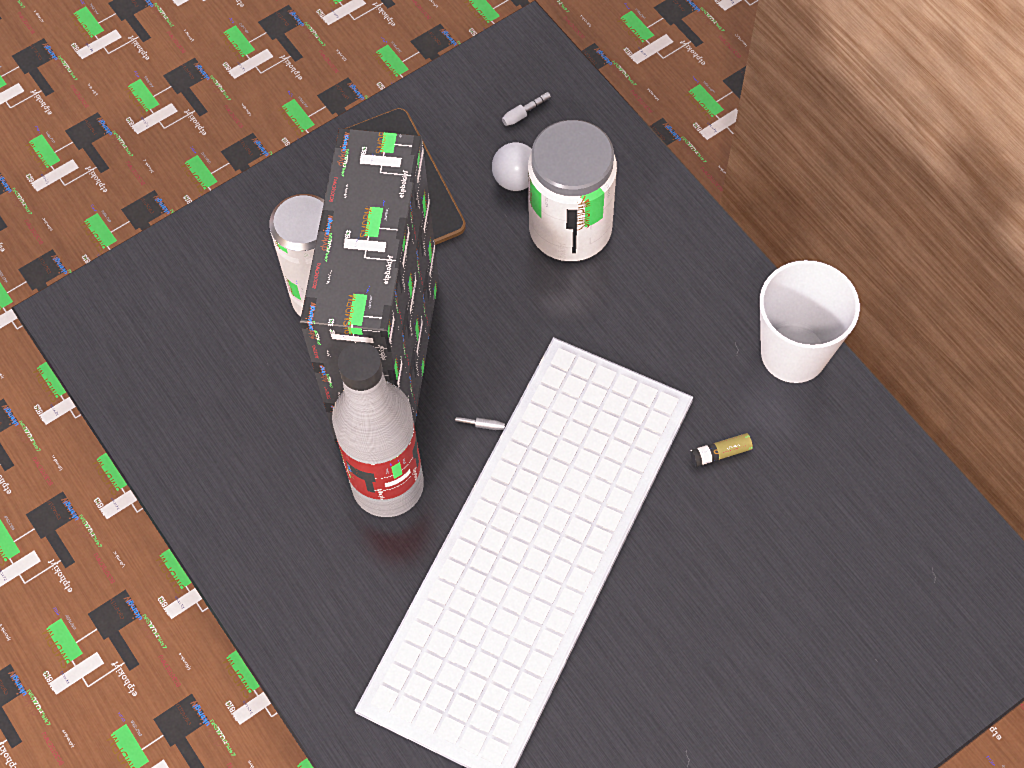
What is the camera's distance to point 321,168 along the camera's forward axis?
1476 millimetres

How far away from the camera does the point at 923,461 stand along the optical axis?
134.3 cm

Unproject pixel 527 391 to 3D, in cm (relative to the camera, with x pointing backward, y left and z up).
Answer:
(-136.1, -1.3, -0.6)

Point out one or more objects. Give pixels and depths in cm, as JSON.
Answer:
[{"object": "bottle", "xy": [376, 435], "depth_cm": 119.4}, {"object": "battery", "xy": [721, 449], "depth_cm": 133.6}]

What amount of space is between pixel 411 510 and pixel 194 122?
1.25 m

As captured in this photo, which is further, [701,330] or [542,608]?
[701,330]

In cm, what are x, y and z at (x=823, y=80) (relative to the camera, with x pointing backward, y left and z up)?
(-183.9, -35.4, 34.5)

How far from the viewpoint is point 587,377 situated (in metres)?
1.36

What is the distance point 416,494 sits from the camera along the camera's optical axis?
132.3cm

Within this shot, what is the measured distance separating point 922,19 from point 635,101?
2.738 ft

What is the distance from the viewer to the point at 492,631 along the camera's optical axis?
127.0 cm

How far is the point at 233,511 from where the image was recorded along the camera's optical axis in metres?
1.33

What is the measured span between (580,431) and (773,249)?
3.072ft

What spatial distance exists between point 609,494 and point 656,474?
0.04m

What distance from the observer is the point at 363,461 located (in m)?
1.22

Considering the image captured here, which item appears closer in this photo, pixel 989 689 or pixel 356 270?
pixel 356 270

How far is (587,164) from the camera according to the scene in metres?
1.33

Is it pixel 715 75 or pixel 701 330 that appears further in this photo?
pixel 715 75
